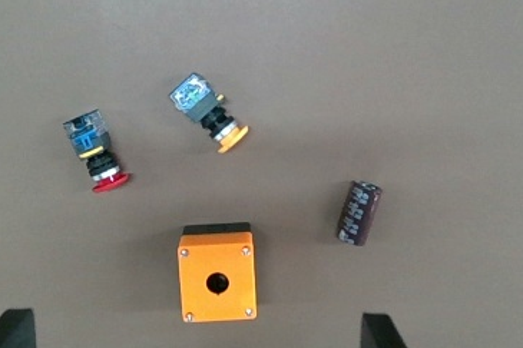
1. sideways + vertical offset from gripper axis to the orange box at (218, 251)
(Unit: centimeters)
Shift 0.6 centimeters left and 10.2 centimeters down.
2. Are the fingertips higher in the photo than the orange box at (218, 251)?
No.
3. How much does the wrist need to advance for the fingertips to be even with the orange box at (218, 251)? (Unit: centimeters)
Close to 35.5 centimeters.
